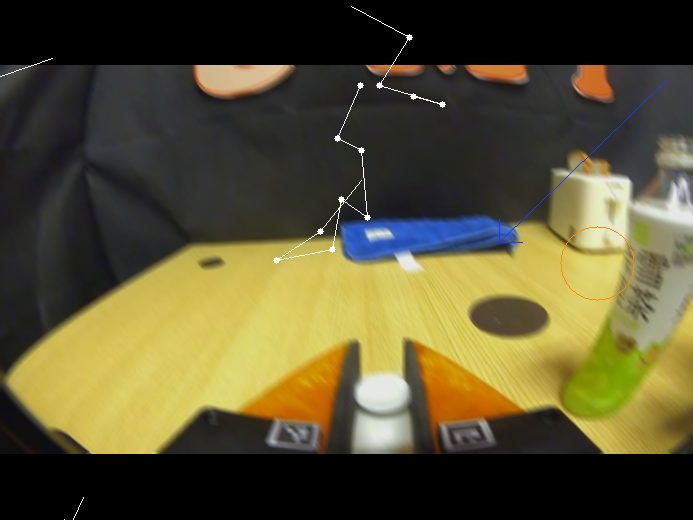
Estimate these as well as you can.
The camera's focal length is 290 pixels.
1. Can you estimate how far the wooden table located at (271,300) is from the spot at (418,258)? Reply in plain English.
The actual distance between the spot at (418,258) and the wooden table located at (271,300) is close to 0.286 m.
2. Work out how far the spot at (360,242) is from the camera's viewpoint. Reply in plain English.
The depth at the spot at (360,242) is 0.590 m.
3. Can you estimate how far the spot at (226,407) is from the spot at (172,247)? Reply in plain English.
The Euclidean distance from the spot at (172,247) to the spot at (226,407) measures 0.624 m.
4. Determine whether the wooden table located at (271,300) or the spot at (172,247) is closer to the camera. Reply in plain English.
Measured from the camera, the closer of the wooden table located at (271,300) and the spot at (172,247) is the wooden table located at (271,300).
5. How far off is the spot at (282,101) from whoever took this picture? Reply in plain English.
The spot at (282,101) sits 0.519 m from the camera.
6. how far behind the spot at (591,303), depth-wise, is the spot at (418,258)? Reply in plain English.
The depth gap between the spot at (591,303) and the farther spot at (418,258) is 0.263 m.
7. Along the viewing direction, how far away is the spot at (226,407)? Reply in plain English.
The range from the camera to the spot at (226,407) is 0.210 m.
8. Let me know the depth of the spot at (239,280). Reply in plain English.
Seen from the camera, the spot at (239,280) lies at a depth of 0.491 m.
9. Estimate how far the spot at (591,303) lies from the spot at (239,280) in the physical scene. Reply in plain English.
The 3D distance between the spot at (239,280) and the spot at (591,303) comes to 0.553 m.
